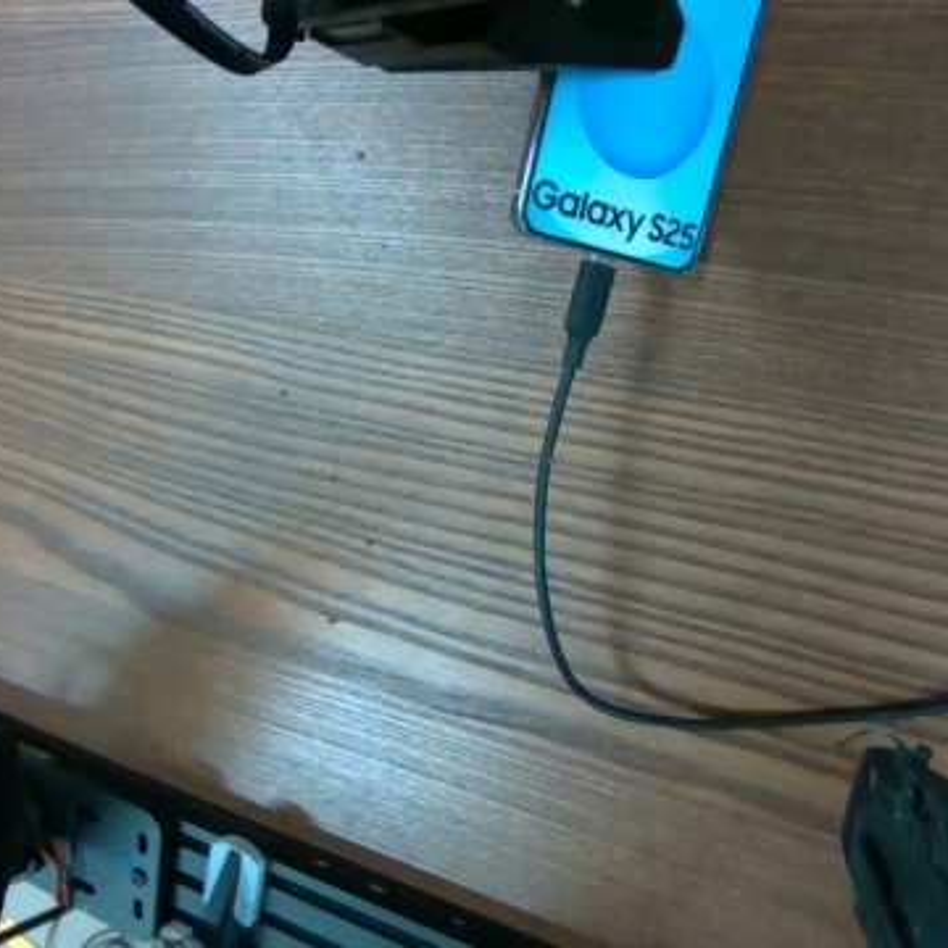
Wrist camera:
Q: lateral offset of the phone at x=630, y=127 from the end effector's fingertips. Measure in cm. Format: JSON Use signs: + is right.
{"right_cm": 6.1}

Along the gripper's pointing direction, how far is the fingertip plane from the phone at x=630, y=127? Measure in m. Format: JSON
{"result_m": 0.222}

